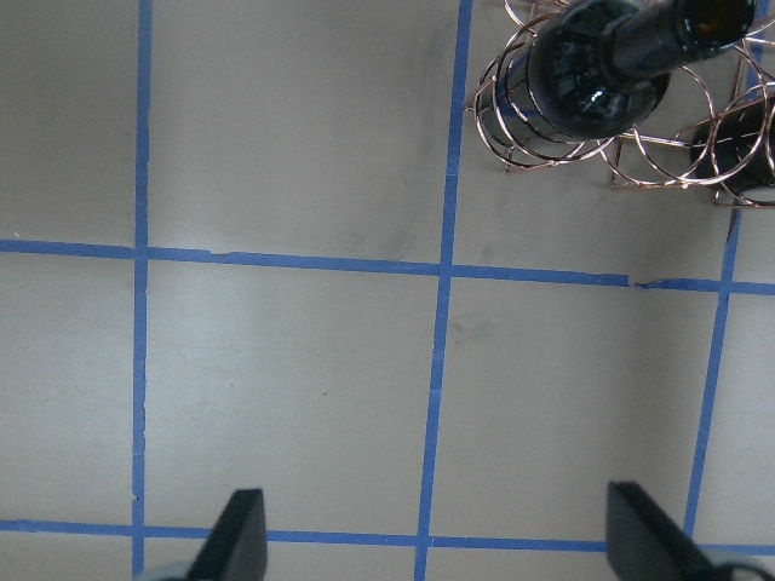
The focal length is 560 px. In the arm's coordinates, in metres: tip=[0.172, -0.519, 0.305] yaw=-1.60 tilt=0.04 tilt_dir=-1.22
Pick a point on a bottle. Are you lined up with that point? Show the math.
Bottle: pixel (590, 78)
Where the gripper would land: (393, 332)
Gap right in the image ≈ 0.087 m
Gap up in the image ≈ 0.148 m
Image right, in the arm's axes = (cos(yaw), sin(yaw)) = (cos(-1.60), sin(-1.60)) = (-0.029, -1.000)
Image up, in the arm's axes = (-sin(yaw), cos(yaw)) = (1.000, -0.029)
Move = gap right * image right + gap up * image up = 0.087 * (-0.029, -1.000) + 0.148 * (1.000, -0.029) = (0.145, -0.091) m
Target = tip + move = (0.172, -0.519) + (0.145, -0.091) = (0.317, -0.610) m
Length of the move = sqrt(0.145^2 + (-0.091)^2) = 0.171 m
Lined up (within 0.02 m)? 0.171 >= 0.02, so no
